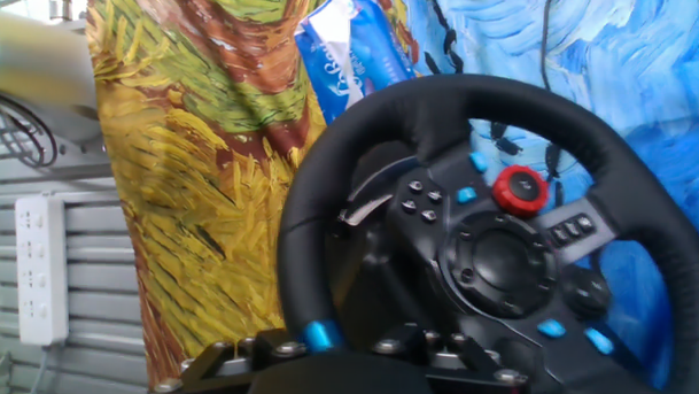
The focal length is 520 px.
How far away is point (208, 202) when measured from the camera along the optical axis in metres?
0.618

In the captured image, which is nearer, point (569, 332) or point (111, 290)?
point (569, 332)

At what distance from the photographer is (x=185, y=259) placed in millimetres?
630

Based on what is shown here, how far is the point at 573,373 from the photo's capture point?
0.268 m

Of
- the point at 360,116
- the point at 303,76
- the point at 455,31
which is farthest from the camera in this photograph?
the point at 303,76

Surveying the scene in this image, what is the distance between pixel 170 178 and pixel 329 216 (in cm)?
41.0

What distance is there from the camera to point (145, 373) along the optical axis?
652 mm

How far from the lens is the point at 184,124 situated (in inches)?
24.74

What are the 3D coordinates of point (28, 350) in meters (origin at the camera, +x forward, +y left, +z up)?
(0.728, 0.448, -0.214)

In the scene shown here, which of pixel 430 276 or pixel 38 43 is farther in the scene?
pixel 38 43

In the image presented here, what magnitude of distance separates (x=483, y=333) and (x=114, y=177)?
1.775 ft

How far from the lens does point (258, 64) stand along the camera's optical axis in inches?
22.66

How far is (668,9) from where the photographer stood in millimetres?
399

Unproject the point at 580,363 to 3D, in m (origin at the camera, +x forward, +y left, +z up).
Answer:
(0.271, -0.120, -0.086)

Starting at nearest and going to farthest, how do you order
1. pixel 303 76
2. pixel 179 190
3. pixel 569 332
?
pixel 569 332 → pixel 303 76 → pixel 179 190

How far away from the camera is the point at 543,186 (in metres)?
0.324

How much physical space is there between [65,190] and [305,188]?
55.7 centimetres

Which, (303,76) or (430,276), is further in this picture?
(303,76)

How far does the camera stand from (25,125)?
66.0 centimetres

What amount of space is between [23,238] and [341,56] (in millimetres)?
510

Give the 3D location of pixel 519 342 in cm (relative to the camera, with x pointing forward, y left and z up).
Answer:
(27.9, -9.1, -7.8)

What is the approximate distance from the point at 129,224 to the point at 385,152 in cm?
44.9

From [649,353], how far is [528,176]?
0.649ft
